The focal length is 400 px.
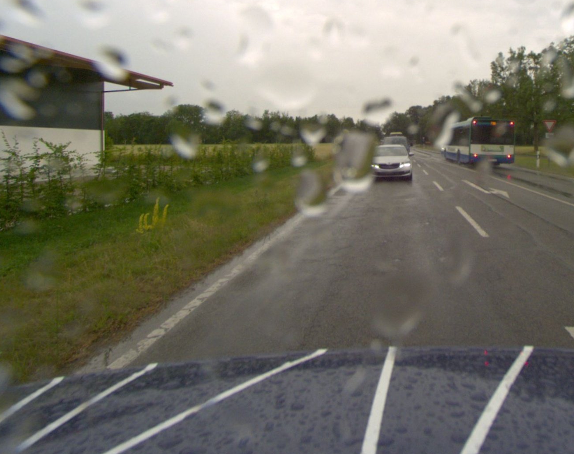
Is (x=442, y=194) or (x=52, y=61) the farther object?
(x=52, y=61)

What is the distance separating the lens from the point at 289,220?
903 cm

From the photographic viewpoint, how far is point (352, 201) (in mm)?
11186

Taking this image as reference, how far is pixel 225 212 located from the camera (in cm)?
1137

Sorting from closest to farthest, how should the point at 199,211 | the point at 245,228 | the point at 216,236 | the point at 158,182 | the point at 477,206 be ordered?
1. the point at 216,236
2. the point at 245,228
3. the point at 477,206
4. the point at 199,211
5. the point at 158,182

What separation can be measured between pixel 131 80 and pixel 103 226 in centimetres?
2854

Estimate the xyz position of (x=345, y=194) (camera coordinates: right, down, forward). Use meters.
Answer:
(1.93, -1.00, 12.78)

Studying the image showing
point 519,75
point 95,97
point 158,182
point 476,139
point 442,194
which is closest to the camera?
point 442,194

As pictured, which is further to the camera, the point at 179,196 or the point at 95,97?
the point at 95,97

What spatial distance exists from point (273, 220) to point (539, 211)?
18.9ft

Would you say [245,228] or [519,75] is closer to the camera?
[245,228]

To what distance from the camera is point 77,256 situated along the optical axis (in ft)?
29.0

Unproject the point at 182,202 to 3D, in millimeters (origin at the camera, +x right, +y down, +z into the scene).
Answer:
(-3152, -908, 14519)

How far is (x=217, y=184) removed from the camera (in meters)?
18.5

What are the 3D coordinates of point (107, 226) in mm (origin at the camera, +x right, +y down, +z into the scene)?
(-3941, -146, 10988)

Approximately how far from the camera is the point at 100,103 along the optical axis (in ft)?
119

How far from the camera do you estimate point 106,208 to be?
39.6ft

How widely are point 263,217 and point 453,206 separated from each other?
4487 mm

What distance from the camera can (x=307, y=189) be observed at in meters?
13.6

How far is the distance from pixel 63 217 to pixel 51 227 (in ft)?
2.43

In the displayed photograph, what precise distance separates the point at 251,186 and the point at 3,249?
10709 millimetres

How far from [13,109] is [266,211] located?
88.1ft

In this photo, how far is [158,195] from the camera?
14.3 metres
